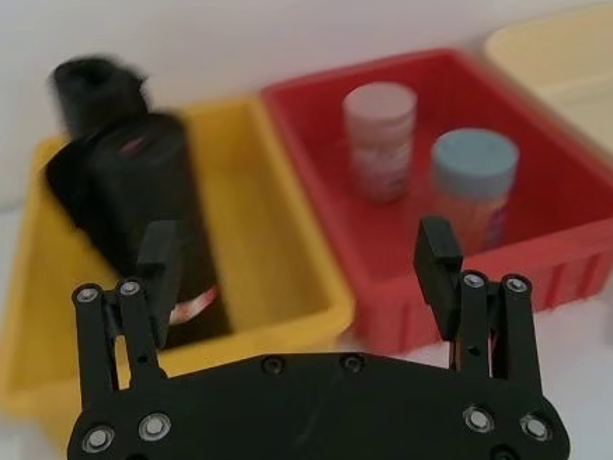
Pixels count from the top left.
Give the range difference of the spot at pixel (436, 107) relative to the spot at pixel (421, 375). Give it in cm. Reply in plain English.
With the spot at pixel (421, 375) set to zero depth, the spot at pixel (436, 107) sits at 39.9 centimeters.

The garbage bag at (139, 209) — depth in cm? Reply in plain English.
The distance from the camera to the garbage bag at (139, 209) is 23.7 centimeters.

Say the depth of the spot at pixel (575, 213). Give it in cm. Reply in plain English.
From the lens, the spot at pixel (575, 213) is about 38.7 centimeters away.

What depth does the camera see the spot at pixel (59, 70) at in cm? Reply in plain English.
In camera coordinates, the spot at pixel (59, 70) has a depth of 29.7 centimeters.

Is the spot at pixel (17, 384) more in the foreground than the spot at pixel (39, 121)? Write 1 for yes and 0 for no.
1

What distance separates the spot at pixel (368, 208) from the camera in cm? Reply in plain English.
The depth of the spot at pixel (368, 208) is 45.1 centimeters.

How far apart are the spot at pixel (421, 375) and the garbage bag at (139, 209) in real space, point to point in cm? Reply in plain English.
Between the spot at pixel (421, 375) and the garbage bag at (139, 209), the distance is 15.8 centimeters.

